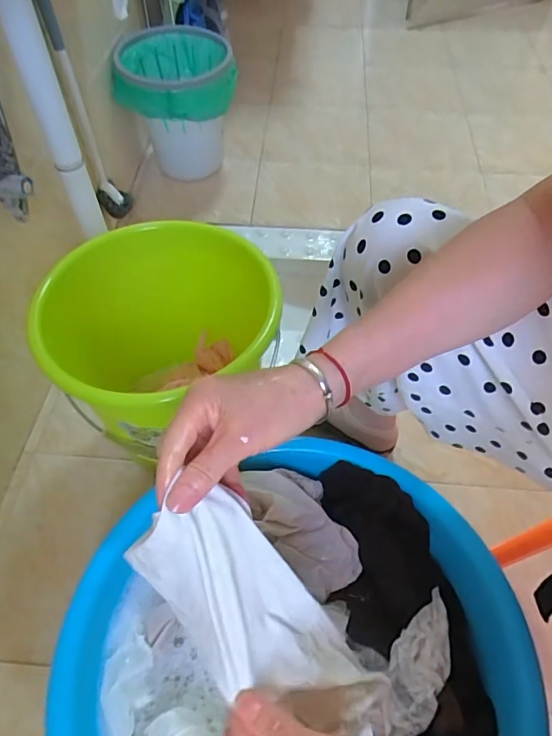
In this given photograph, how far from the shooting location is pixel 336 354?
324mm

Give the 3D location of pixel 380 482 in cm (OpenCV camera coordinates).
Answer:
(13.4, 14.8, 62.0)

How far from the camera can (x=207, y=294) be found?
2.553 ft

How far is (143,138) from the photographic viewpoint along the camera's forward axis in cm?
118.5

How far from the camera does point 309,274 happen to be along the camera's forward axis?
1157mm

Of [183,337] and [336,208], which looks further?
[336,208]

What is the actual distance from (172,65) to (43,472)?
3.270 feet

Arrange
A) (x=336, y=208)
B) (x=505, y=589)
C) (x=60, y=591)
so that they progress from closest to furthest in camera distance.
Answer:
1. (x=505, y=589)
2. (x=60, y=591)
3. (x=336, y=208)

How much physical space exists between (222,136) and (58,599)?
42.72 inches

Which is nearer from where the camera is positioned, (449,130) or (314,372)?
(314,372)

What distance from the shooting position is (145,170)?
1247mm

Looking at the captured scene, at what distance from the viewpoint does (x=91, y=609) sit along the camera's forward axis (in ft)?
1.81

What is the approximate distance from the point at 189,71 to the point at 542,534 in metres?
1.24

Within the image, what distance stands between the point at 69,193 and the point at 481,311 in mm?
772

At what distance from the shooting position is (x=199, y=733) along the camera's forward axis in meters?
0.48

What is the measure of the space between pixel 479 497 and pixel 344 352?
0.61m

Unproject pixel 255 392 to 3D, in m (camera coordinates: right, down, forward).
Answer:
(-0.013, 0.016, 0.300)

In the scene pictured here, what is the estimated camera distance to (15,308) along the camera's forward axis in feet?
2.47

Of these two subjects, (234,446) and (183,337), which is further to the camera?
(183,337)

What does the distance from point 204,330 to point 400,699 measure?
58.5 centimetres

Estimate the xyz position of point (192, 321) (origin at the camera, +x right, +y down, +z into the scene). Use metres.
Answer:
(-0.142, -0.080, 0.814)

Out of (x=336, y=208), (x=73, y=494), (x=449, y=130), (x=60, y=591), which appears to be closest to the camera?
(x=60, y=591)

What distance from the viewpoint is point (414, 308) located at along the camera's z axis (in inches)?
13.22
